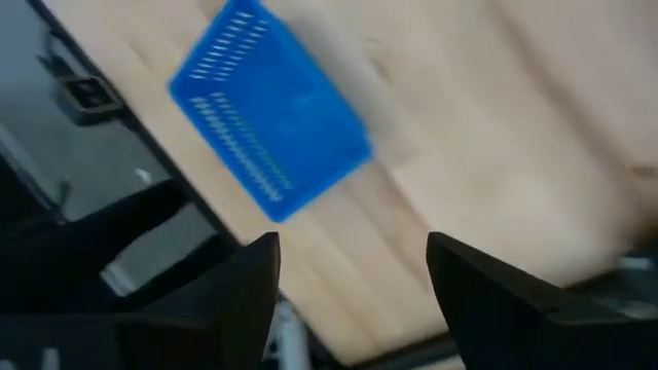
Input: Work out how far point (x=268, y=311) is from the camera's viewpoint.
Output: 9.1 cm
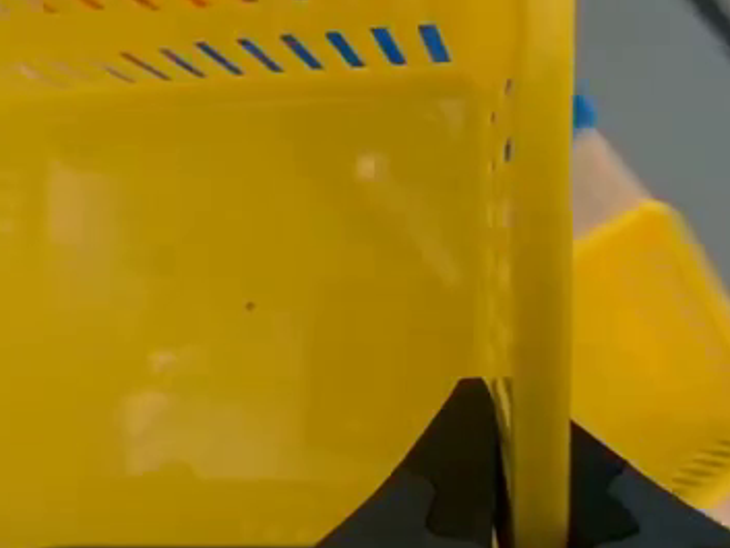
Input: Work out how far point (x=197, y=453) is from the camera's viewpoint.
Output: 18.9 cm
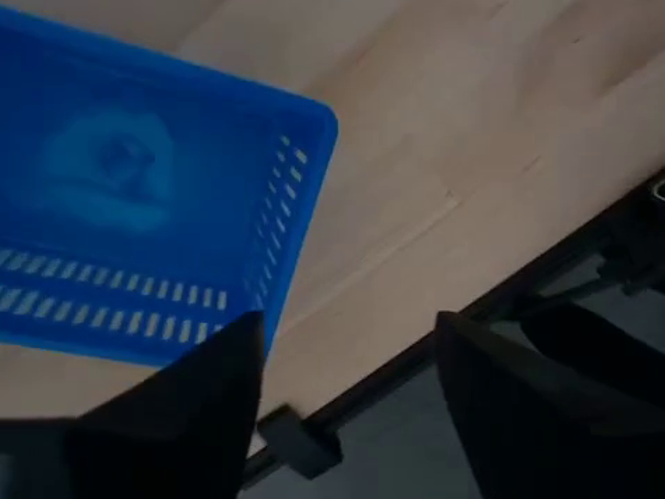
Input: Work out how far point (x=217, y=185) is from the camera's viewpoint.
Output: 21.6 cm
